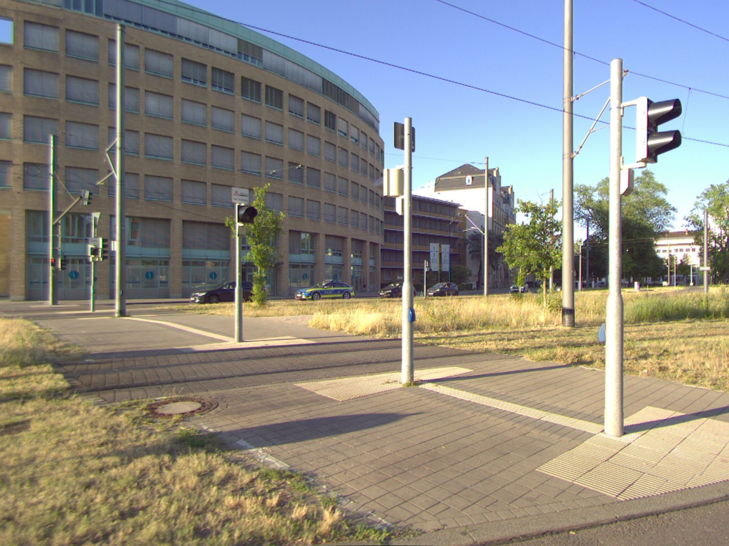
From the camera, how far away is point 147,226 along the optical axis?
40267mm

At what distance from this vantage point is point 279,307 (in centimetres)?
1885

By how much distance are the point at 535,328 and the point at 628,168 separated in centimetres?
907

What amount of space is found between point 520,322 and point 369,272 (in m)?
53.2

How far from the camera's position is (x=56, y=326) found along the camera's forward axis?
12.3 meters

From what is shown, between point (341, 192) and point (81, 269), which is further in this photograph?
point (341, 192)

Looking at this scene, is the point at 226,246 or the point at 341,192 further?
the point at 341,192

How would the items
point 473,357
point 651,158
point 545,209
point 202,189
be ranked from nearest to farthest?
point 651,158
point 473,357
point 545,209
point 202,189

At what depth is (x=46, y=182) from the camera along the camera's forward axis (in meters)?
36.6

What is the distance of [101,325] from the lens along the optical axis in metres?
12.7

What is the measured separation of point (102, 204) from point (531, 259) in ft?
115

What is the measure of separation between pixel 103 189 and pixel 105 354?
115 feet

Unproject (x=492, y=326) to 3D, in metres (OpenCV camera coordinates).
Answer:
(3.73, 1.48, 12.81)

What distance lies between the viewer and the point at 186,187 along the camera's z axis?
41.6 m

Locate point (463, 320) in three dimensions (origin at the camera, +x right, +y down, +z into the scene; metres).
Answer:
(3.13, 1.44, 13.96)

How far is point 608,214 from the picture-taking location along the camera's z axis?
4258mm

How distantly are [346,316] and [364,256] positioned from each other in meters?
48.7

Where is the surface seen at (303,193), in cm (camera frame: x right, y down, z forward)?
(-669, -846, 5027)

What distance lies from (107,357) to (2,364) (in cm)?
141

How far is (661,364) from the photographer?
7377 mm

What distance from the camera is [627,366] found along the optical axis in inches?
287

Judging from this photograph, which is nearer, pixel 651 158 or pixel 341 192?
pixel 651 158

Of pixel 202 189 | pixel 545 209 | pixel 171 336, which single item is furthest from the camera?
pixel 202 189
